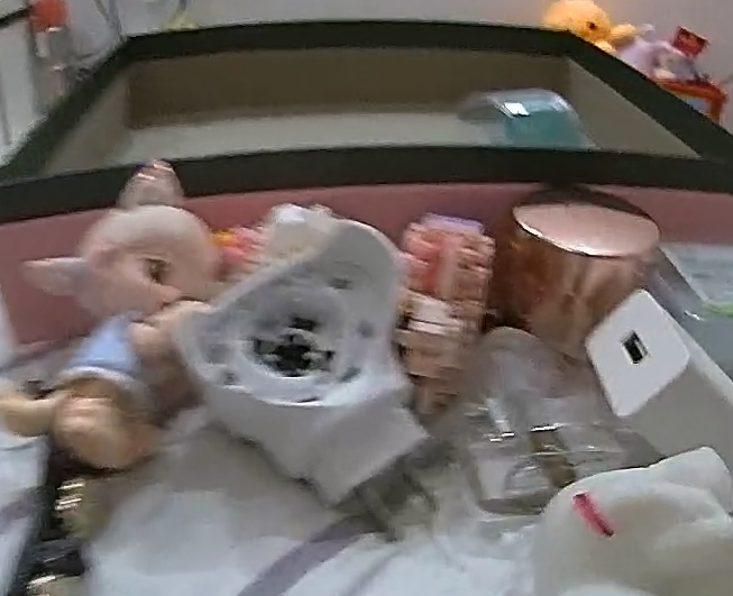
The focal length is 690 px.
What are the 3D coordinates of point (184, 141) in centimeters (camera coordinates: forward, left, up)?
(37.1, 10.1, 8.9)

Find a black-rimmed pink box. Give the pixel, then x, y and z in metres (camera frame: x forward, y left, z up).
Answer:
[384, 177], at (0.214, -0.005, 0.038)

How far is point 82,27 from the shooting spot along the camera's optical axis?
1.389 meters

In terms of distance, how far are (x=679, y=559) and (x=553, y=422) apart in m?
0.079

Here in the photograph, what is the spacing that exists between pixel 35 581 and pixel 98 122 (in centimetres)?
26.1

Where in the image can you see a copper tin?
(580, 267)

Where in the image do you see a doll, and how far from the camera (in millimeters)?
(126, 323), 170 millimeters

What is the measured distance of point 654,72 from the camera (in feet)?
4.128

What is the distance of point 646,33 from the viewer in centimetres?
122.9

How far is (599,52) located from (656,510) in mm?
329

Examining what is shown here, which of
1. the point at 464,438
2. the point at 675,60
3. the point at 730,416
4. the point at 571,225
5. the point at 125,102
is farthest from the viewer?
the point at 675,60

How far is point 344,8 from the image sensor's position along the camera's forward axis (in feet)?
4.543

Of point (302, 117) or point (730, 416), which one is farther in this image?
point (302, 117)

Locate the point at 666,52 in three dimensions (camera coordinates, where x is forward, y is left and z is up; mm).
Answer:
(1271, -593, 530)

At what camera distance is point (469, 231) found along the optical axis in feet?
0.622

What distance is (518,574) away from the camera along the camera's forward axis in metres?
0.145

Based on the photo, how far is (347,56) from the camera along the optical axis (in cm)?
41.2

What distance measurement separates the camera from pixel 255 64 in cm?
40.7

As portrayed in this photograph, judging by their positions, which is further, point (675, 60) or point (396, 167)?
point (675, 60)

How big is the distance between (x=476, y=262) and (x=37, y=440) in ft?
0.435

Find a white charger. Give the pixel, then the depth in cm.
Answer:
[676,391], 14.5 cm
